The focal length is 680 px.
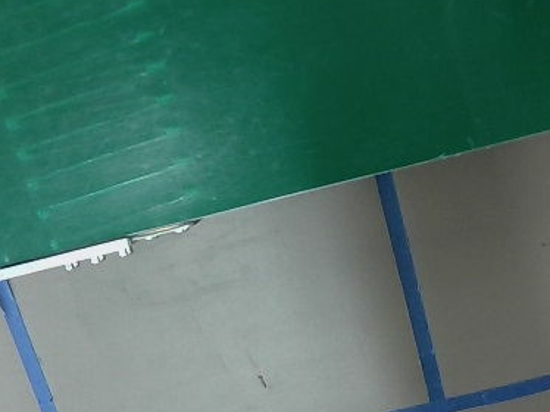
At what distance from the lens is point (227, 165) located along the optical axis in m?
0.33

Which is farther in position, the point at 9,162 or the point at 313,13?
the point at 9,162

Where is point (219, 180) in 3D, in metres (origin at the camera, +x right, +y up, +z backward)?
(-0.026, 0.012, -0.328)

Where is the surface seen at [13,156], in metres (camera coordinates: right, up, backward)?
(-0.125, 0.023, -0.335)

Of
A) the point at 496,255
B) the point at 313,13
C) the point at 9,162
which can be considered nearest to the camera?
the point at 313,13

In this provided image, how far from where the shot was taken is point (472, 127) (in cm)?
31.5

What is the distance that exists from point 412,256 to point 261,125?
5.38 inches

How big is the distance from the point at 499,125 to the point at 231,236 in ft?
0.56

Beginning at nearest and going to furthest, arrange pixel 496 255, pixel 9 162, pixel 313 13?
pixel 313 13
pixel 9 162
pixel 496 255

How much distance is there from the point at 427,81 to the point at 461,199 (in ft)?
0.34

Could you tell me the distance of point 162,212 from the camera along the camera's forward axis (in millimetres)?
333

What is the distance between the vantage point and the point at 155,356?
424mm

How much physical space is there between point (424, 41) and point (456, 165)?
3.99 inches

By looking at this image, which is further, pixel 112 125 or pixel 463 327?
pixel 463 327

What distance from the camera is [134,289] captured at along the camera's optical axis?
16.45 inches

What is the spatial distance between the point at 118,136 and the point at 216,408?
0.19 m

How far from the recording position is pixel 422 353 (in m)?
0.41

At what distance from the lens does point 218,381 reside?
1.391ft

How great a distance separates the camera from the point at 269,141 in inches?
12.76

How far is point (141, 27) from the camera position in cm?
32.1

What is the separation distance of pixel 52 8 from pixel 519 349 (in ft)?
1.05

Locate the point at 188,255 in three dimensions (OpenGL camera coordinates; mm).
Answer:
(-52, -30, -412)

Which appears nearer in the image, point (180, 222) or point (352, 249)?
point (180, 222)
